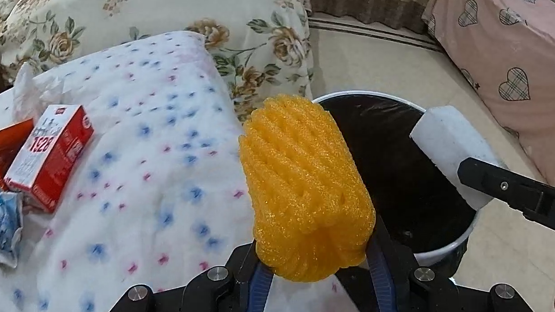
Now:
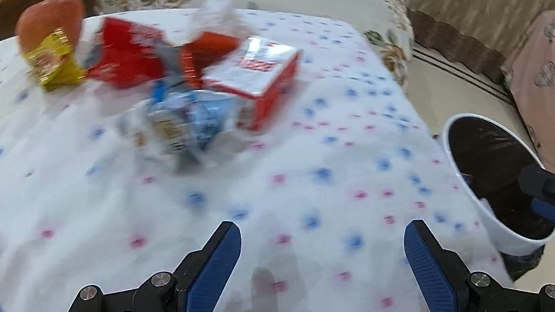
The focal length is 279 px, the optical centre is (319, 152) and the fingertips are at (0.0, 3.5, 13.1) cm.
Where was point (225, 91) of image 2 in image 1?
[14, 187]
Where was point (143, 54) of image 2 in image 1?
out of view
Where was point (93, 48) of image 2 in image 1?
out of view
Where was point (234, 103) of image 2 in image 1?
[20, 198]
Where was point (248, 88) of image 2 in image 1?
[27, 179]
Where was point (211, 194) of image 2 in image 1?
[23, 290]
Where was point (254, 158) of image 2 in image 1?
[46, 247]
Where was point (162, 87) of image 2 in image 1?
out of view
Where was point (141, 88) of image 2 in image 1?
out of view
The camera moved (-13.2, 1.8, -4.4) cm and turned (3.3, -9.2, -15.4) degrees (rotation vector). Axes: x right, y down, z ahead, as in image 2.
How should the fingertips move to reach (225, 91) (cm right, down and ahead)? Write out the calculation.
Match in image 1: (14, 187)
Lens distortion: too large to triangulate
Depth by eye ≈ 18.1 cm
Right of the camera ≈ -6.5 cm
Down from the camera ≈ -4.2 cm
From the fingertips = (right, down, depth) - fingertips = (-6.5, -4.2, 18.1) - (0.0, 3.5, 13.1) = (-6.5, -7.7, 5.0) cm
Would closing now pinch that exact spot? no
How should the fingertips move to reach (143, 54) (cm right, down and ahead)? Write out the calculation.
Match in image 1: out of view, so can't triangulate
Depth by eye ≈ 18.0 cm
Right of the camera ≈ -14.1 cm
Down from the camera ≈ -7.8 cm
From the fingertips = (right, down, depth) - fingertips = (-14.1, -7.8, 18.0) - (0.0, 3.5, 13.1) = (-14.1, -11.3, 4.9) cm
Would closing now pinch that exact spot? no
